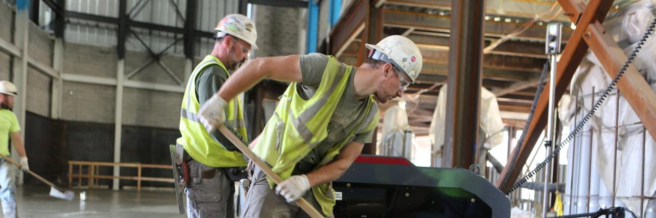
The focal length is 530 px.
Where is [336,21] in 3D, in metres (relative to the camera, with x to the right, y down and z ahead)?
(0.21, -2.14, 12.96)

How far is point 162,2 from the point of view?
2202cm

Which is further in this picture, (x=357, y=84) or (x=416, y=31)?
(x=416, y=31)

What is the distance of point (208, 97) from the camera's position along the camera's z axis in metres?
3.38

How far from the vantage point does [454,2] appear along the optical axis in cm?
640

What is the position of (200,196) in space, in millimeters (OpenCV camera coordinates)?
(-860, 593, 3598)

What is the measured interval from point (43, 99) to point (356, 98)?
1907cm

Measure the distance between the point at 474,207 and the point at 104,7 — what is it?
20.5 metres

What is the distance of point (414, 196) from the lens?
399 cm

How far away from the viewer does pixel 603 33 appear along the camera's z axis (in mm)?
5121

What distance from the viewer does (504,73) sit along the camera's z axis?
46.5 feet

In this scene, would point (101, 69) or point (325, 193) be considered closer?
point (325, 193)

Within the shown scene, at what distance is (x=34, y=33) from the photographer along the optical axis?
17828 mm

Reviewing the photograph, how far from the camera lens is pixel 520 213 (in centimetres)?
925

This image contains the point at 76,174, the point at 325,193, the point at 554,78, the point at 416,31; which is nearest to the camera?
the point at 325,193

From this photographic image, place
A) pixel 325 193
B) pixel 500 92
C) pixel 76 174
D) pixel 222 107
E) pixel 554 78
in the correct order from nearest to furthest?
1. pixel 222 107
2. pixel 325 193
3. pixel 554 78
4. pixel 500 92
5. pixel 76 174

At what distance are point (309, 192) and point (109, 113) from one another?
19.7 meters

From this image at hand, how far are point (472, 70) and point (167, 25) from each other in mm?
18010

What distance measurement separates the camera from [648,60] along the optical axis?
482cm

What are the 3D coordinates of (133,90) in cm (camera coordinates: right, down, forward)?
(-770, -72, 2116)

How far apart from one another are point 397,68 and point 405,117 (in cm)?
1012

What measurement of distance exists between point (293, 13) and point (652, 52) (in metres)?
16.2

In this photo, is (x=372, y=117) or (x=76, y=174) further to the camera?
(x=76, y=174)
